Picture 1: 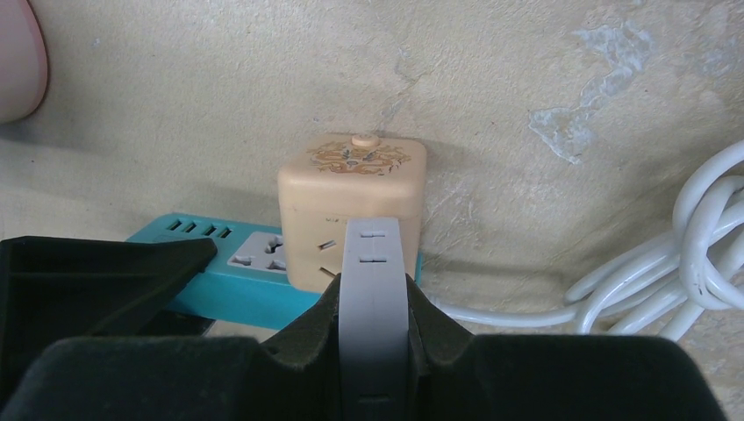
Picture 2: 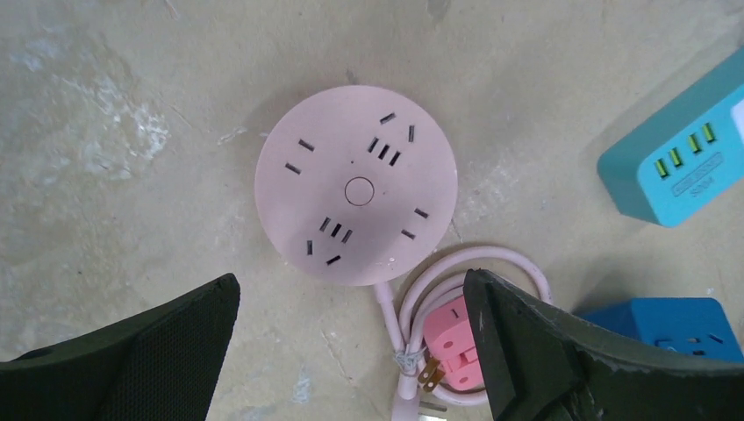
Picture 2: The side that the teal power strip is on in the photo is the right.
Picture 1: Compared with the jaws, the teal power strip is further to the left in the image.
